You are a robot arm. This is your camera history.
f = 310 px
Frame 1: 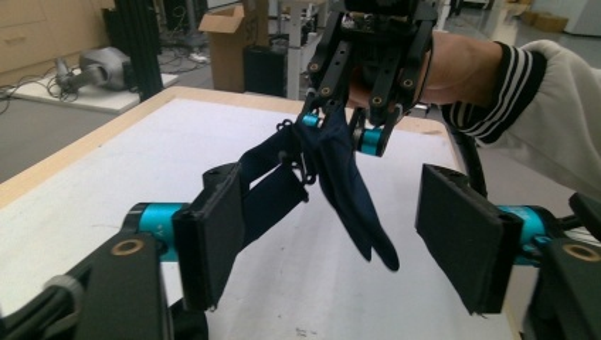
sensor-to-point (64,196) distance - 13.8 inches
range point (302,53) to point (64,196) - 73.0 inches
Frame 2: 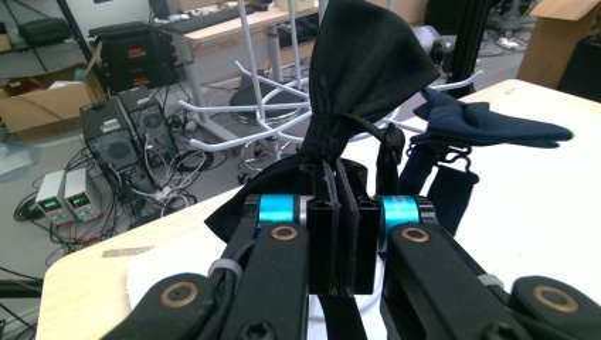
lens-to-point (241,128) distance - 73.0 inches
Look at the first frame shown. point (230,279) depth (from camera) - 10.7 inches
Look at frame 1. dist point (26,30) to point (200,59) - 50.8 inches
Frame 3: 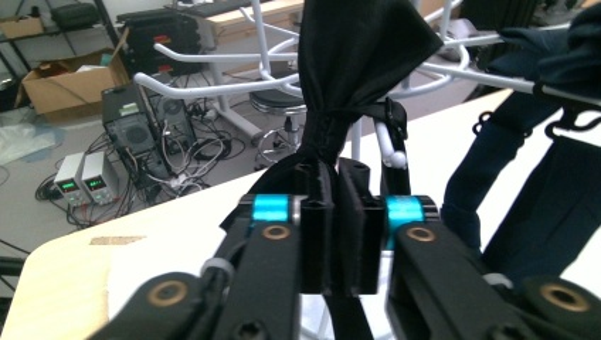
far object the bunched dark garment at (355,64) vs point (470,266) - The bunched dark garment at (355,64)
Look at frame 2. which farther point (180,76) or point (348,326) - Point (180,76)
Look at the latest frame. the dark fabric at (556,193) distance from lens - 3.5 inches
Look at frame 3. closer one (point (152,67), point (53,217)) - Point (53,217)
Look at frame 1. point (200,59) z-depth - 118.6 inches
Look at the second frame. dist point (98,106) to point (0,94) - 38.4 inches
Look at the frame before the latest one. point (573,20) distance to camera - 67.0 inches
